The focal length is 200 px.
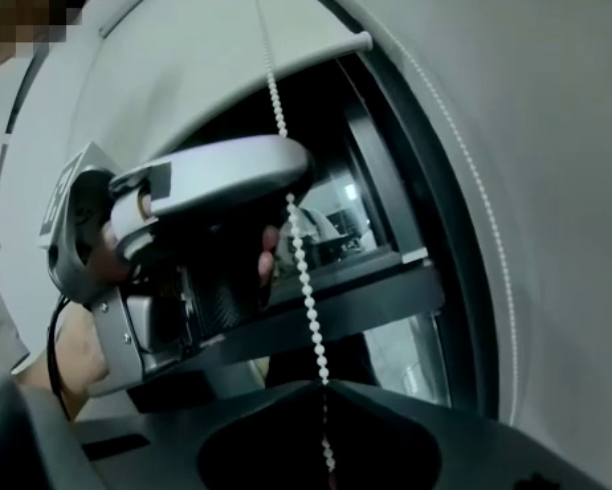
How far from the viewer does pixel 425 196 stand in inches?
8.14

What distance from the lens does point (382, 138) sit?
244 mm

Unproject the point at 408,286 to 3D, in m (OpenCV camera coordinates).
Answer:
(0.137, 0.053, 0.241)

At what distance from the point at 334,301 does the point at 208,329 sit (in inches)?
7.09

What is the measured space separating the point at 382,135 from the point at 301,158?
20.9 cm

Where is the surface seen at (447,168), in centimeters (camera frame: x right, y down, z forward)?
(14.8, -8.8, 18.3)

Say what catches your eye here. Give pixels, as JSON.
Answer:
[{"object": "chain strand", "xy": [298, 258]}]

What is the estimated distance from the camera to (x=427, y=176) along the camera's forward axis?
0.631 feet

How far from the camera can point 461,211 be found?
17.8cm

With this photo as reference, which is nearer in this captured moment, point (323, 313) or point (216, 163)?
point (216, 163)

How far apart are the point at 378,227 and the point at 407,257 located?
0.075 metres

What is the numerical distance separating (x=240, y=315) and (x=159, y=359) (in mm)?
56

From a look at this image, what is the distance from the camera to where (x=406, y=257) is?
228 millimetres

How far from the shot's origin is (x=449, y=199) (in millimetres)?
183

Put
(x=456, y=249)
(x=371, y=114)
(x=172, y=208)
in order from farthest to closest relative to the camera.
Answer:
(x=371, y=114) → (x=456, y=249) → (x=172, y=208)

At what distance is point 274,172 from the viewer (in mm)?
91

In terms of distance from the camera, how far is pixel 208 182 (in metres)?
0.085

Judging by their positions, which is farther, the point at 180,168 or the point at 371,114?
the point at 371,114
